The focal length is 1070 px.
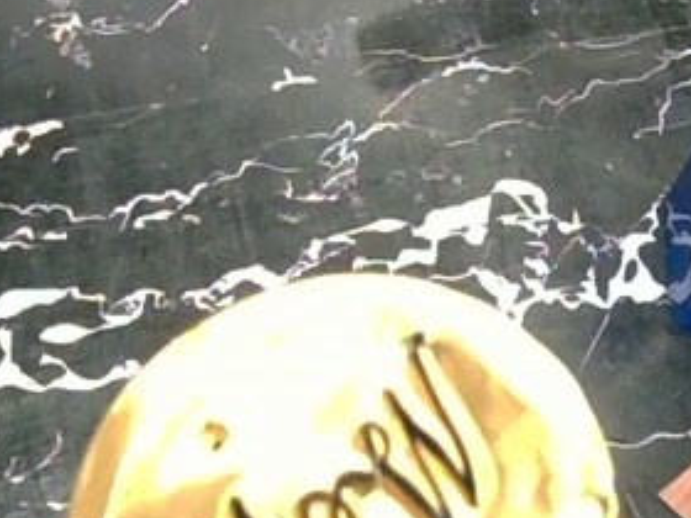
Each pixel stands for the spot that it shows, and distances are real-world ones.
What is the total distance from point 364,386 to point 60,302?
0.32 meters

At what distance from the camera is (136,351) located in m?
0.39

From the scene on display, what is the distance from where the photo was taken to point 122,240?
1.318 ft

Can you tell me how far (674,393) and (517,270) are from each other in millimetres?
74

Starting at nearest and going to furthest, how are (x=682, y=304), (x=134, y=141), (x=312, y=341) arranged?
(x=312, y=341), (x=682, y=304), (x=134, y=141)

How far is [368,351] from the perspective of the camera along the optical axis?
0.09 m

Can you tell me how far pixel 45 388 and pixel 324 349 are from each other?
31.1 cm

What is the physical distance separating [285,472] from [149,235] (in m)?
0.33

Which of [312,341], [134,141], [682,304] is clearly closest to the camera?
[312,341]

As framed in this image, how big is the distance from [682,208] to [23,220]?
0.24 m

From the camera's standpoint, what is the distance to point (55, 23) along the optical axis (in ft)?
1.42

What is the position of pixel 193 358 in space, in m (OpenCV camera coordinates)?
(-0.012, 0.009, 0.092)

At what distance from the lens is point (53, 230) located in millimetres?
403

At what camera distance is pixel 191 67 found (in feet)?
1.40

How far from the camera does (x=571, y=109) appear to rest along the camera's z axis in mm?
418

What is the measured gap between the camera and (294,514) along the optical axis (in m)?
0.08

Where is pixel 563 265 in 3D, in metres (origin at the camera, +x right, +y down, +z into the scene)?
(0.082, 0.003, 0.395)

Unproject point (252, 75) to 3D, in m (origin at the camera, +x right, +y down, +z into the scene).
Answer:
(-0.034, -0.069, 0.425)

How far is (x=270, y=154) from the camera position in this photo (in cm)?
41.3

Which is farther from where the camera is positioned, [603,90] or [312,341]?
[603,90]

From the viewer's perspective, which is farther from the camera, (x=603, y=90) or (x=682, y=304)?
(x=603, y=90)

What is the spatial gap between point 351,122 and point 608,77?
103 millimetres
